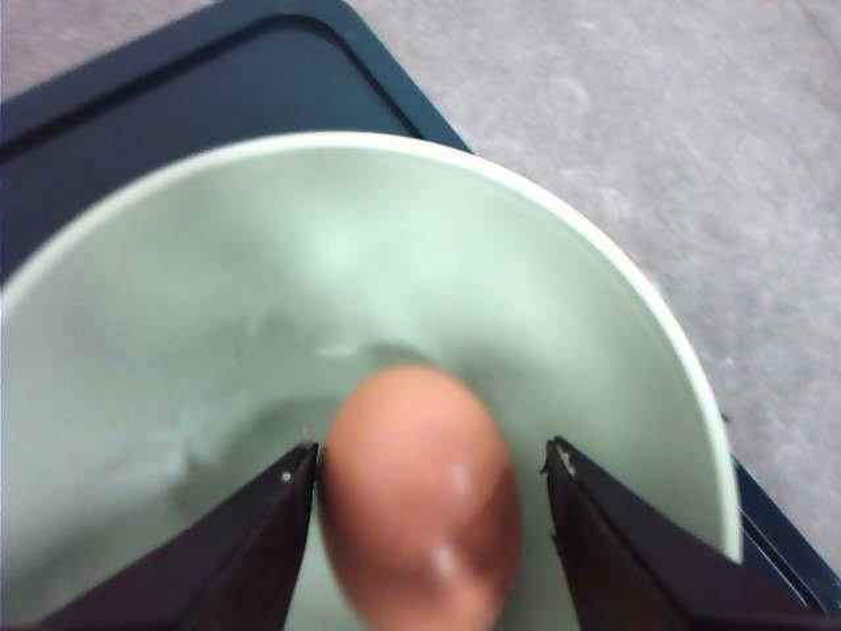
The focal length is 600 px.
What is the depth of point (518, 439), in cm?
14.8
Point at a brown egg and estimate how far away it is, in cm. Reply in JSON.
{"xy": [418, 512], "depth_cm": 10.4}
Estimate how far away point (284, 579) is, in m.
0.103
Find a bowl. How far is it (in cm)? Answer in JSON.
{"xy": [191, 327], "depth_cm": 12.7}
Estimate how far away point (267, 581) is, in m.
0.095
